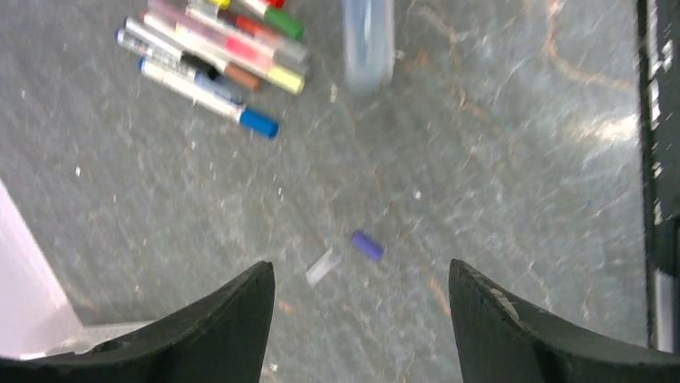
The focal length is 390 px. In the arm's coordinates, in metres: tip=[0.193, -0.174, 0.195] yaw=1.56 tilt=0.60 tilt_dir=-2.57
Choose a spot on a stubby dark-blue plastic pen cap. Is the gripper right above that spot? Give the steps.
Stubby dark-blue plastic pen cap: at (253, 120)
Spot straight below the gripper: (444, 158)
Gap right in the picture ~ -0.163 m
Gap up in the picture ~ 0.024 m
Picture right, in the arm's axes = (cos(yaw), sin(yaw)) = (cos(1.56), sin(1.56)) = (0.011, 1.000)
Picture up, in the arm's axes = (-sin(yaw), cos(yaw)) = (-1.000, 0.011)
Move = gap right * picture right + gap up * picture up = -0.163 * (0.011, 1.000) + 0.024 * (-1.000, 0.011) = (-0.026, -0.163) m
New position = tip + move = (0.193, -0.174) + (-0.026, -0.163) = (0.167, -0.337) m
Distance to move = sqrt((-0.026)**2 + (-0.163)**2) = 0.165 m
Lined up (within 0.02 m)? 0.165 >= 0.02, so no
